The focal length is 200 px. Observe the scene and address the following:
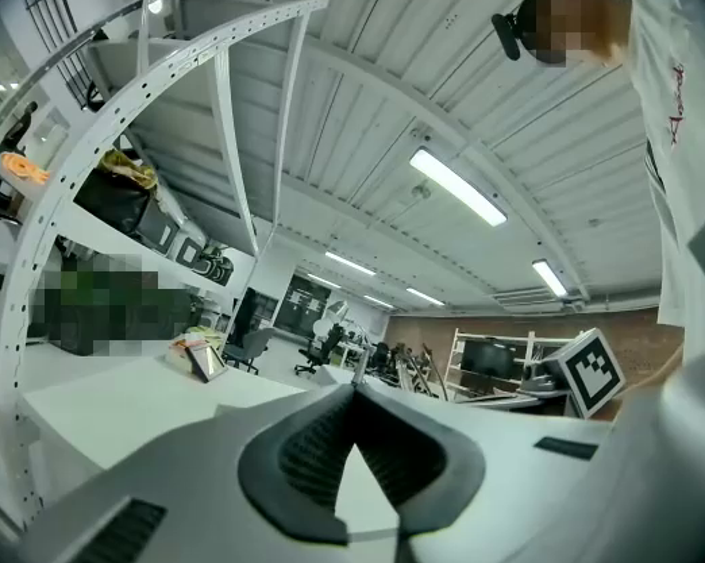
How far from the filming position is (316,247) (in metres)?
4.625

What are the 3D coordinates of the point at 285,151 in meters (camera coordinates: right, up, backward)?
(-0.869, 1.696, -2.320)

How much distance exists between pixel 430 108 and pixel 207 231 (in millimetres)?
2084

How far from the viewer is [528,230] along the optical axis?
2.144 metres

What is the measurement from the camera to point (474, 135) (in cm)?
133.2

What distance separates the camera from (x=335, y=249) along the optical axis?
4662mm

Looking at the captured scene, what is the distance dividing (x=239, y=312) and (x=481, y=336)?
15.793ft

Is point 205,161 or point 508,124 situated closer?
point 205,161

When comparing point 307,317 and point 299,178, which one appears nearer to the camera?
point 299,178

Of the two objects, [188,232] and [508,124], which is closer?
[188,232]

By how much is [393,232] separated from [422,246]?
0.594 meters

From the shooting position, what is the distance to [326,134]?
1.938 meters

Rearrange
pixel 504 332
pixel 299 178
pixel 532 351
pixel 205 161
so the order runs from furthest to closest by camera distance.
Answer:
pixel 504 332 → pixel 532 351 → pixel 299 178 → pixel 205 161

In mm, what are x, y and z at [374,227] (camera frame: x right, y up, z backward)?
(353, 858, -3149)

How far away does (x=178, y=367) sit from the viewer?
1.409ft

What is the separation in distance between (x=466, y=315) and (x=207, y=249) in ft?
17.252

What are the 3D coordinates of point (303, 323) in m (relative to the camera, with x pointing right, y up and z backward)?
(-1.134, -0.967, -4.556)

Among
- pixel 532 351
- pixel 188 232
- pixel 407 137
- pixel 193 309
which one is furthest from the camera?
pixel 532 351

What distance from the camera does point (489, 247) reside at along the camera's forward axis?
9.299 ft

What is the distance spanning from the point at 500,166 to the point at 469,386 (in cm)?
433.9

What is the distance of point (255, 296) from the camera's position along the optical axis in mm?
2589

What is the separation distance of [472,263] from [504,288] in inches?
47.47

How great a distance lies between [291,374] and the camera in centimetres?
337.0
